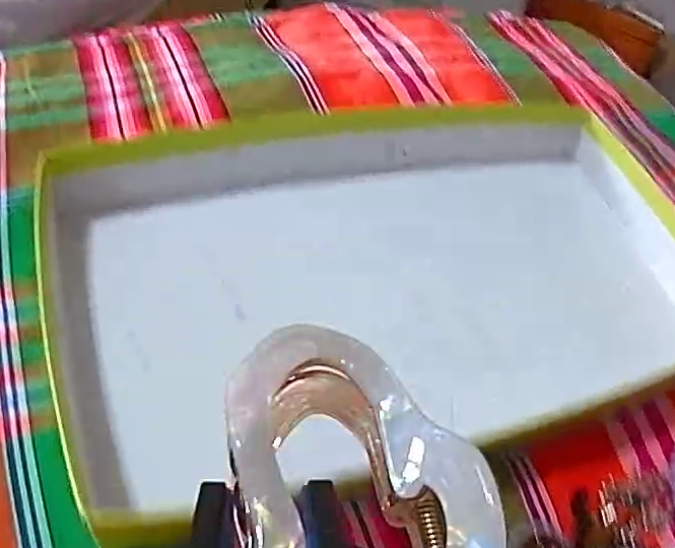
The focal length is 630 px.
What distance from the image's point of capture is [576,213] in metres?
0.306

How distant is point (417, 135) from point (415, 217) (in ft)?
0.138

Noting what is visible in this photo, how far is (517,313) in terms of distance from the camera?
0.829 feet

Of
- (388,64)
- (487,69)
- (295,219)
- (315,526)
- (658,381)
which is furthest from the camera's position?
(487,69)

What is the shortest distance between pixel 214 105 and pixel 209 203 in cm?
6.7

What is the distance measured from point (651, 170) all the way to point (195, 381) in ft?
1.001

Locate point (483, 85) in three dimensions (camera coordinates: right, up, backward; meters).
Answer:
(0.090, 0.115, -0.363)

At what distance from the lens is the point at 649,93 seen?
0.430 metres

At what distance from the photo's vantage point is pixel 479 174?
0.308m

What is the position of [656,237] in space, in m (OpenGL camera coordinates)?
(0.162, 0.021, -0.288)

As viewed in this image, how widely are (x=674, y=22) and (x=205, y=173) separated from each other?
136.7 cm

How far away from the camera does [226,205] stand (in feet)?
0.851

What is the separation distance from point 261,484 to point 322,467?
9.4cm

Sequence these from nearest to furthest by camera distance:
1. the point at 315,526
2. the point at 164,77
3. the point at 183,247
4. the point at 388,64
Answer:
1. the point at 315,526
2. the point at 183,247
3. the point at 164,77
4. the point at 388,64

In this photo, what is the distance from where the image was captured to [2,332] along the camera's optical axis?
202mm

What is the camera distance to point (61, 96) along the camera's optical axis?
0.288 metres

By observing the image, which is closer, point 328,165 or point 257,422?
point 257,422

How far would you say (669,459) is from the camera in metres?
0.224

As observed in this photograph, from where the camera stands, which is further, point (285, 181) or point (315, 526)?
point (285, 181)

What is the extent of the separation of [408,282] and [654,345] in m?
0.120

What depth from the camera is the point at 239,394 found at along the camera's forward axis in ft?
0.372

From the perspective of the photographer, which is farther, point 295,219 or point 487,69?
point 487,69

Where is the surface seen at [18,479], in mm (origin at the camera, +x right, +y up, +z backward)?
(-99, -63, -169)
